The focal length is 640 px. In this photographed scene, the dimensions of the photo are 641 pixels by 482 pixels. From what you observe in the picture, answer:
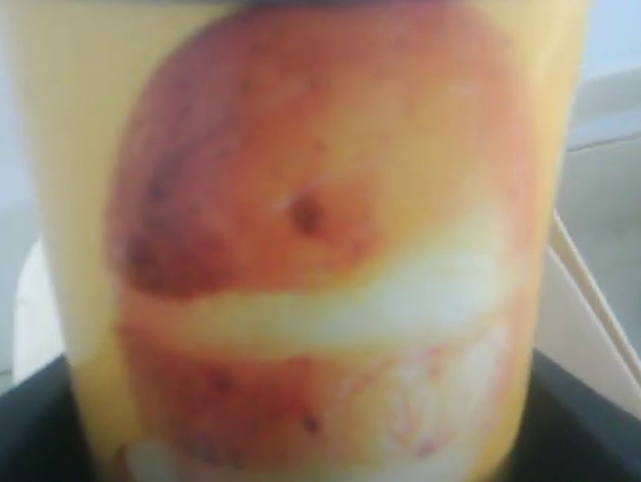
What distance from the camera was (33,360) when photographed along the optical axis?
0.196 metres

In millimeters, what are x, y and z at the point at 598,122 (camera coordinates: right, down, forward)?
(115, -49, 270)

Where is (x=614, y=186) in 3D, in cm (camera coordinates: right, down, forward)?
(15.5, -2.9, 34.4)

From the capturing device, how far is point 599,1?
24.9cm

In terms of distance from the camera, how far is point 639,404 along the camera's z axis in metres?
0.206

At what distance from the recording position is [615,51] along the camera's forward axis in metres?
0.275

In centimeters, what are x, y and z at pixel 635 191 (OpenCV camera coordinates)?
(17.1, -2.7, 35.5)

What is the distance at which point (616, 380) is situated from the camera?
0.215 metres

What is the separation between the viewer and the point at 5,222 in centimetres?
24.0

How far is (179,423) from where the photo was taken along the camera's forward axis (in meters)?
0.075

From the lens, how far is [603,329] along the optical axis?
0.711 ft

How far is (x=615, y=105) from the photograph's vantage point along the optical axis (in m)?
0.275
